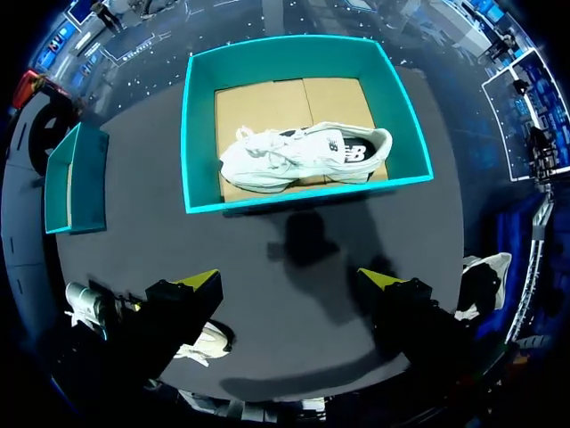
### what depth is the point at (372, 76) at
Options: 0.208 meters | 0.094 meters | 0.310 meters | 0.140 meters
0.310 meters

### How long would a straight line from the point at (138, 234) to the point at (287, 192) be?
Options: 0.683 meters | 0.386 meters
0.386 meters

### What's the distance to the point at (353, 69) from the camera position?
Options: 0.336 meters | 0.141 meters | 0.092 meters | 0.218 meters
0.336 meters

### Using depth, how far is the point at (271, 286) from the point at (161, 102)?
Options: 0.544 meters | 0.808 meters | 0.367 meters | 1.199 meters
0.544 meters

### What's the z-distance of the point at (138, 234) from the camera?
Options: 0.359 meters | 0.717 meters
0.359 meters

